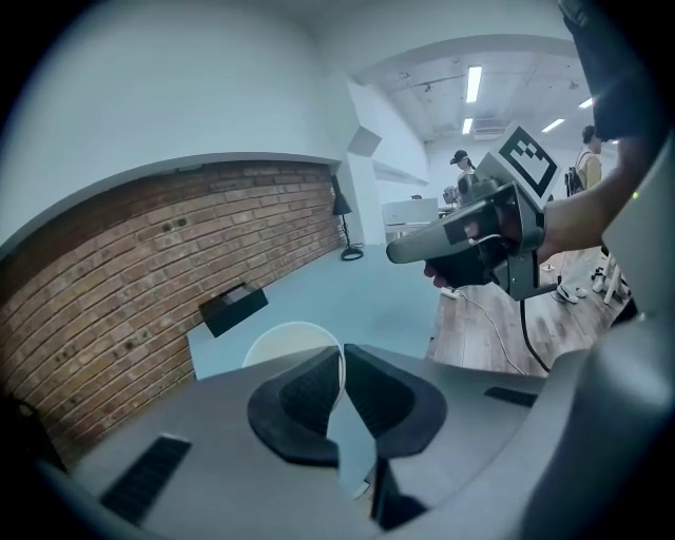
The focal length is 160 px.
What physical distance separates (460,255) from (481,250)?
1.06 inches

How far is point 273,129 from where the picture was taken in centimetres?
65.7

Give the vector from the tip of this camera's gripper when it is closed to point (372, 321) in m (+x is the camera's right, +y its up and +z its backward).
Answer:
(0.086, -0.102, -0.331)

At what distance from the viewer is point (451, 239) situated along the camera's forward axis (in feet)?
0.40

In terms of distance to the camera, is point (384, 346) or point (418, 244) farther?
point (384, 346)

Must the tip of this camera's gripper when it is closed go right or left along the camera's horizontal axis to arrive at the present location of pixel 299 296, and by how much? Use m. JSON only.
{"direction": "left", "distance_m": 0.185}

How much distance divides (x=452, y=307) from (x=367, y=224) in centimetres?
120.5

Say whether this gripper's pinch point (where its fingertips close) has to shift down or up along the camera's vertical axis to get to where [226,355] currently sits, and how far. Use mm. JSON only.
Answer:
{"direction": "down", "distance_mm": 219}

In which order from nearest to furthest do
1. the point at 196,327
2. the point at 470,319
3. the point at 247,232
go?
the point at 196,327 < the point at 247,232 < the point at 470,319

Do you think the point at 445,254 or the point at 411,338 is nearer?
the point at 445,254

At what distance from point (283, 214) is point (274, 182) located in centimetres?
20.0

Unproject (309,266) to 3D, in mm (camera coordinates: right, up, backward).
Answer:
(-199, 5, -1029)

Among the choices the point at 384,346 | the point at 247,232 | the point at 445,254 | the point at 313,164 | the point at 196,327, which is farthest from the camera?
the point at 313,164

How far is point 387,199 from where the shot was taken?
2.23 meters

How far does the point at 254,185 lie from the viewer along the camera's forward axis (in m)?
0.76

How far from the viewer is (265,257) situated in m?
0.85

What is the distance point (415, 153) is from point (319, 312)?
4.18m

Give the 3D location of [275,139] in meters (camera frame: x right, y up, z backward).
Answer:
(-0.341, 0.677, -0.680)

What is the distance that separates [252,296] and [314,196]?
84.1 cm

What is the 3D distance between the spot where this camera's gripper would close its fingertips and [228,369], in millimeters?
456

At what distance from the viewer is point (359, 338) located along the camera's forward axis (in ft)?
1.29

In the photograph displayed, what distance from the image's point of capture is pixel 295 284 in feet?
2.63

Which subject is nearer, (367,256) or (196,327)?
(196,327)

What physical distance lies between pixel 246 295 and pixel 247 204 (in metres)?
0.49

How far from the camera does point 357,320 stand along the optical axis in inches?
18.19

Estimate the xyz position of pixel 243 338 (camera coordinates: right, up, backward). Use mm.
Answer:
(-327, -240, -464)

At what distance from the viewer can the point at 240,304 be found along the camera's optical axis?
0.56m
